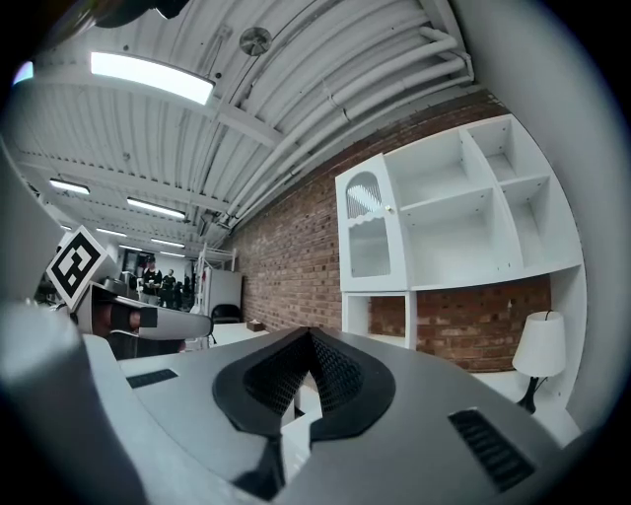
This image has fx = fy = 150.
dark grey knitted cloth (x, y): no dark grey knitted cloth visible
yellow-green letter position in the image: not found
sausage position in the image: not in this picture
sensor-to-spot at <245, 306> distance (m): 2.10
